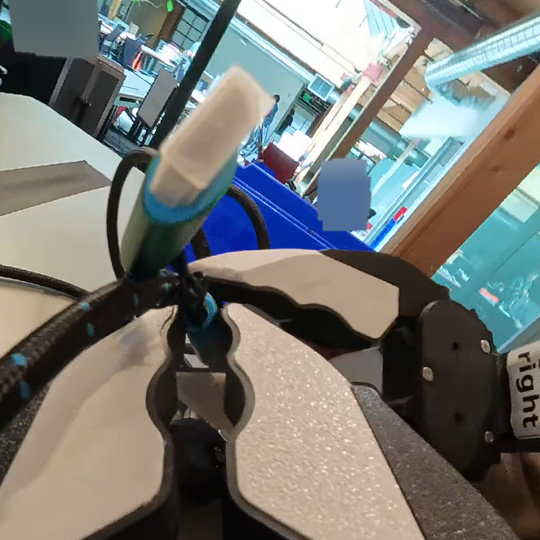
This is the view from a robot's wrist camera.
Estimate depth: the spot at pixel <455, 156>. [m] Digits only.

5.62

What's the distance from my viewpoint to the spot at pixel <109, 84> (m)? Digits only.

1.84

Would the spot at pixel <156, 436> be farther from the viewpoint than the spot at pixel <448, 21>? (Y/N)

N

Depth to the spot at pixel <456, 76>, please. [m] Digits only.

5.46

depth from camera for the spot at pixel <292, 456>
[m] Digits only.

0.08

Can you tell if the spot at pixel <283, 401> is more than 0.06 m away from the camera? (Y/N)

Y

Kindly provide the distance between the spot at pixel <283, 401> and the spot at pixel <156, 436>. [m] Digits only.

0.03

